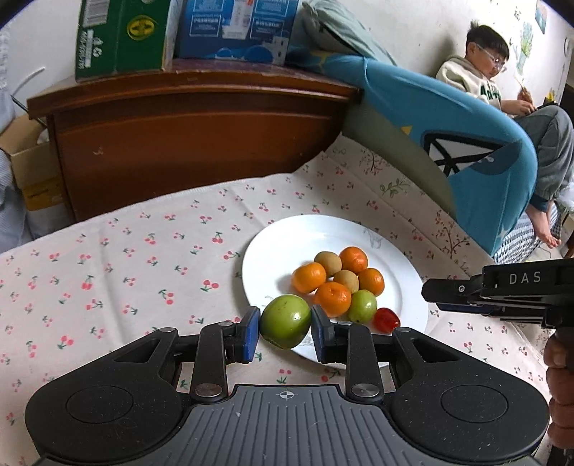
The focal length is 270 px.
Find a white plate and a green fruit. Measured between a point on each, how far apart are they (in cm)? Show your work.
White plate: at (290, 243), depth ≈ 30.4 cm
Green fruit: at (286, 319), depth ≈ 13.6 cm
Offset across the image ≈ 4.2 cm
Depth offset = 30.4 - 13.6 = 16.8 cm
Total distance = sqrt(offset across the image^2 + depth offset^2) = sqrt(4.2^2 + 16.8^2) = 17.3 cm
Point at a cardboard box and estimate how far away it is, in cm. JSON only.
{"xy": [232, 29], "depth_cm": 40.5}
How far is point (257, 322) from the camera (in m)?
0.135
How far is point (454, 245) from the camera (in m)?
0.294
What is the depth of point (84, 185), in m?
0.287
